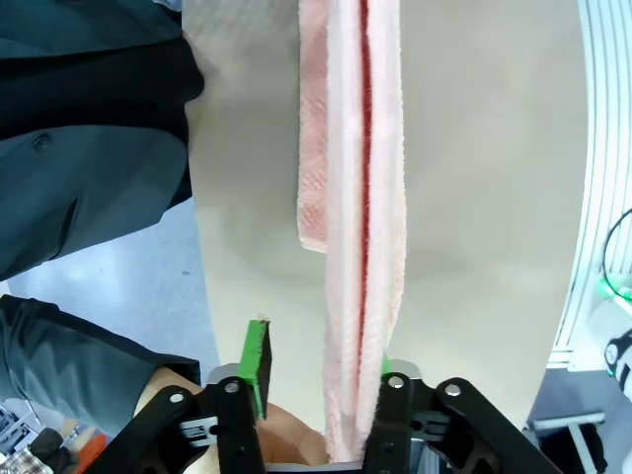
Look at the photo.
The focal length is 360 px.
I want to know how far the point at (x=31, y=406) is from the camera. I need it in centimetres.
274.0 cm, roughly.
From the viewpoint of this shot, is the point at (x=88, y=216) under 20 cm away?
nope
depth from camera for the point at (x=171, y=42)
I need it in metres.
The depth is 0.436 m.
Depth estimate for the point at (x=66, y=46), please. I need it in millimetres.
I'd estimate 281 mm.
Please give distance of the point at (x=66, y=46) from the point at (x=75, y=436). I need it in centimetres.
Somewhere around 274.1 cm.
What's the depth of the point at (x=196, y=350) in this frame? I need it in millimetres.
The camera is 1808 mm from the point at (x=196, y=350).
